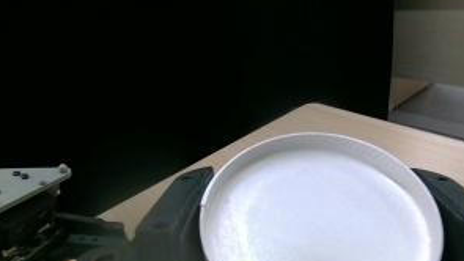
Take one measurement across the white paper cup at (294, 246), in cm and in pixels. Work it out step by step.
Real size: about 5.1 cm
Edges: (203, 246), (441, 246)
Apparent size = 441 - 203 = 238 px
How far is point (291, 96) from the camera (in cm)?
114.4
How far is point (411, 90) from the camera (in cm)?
223.4
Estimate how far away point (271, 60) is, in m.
1.041
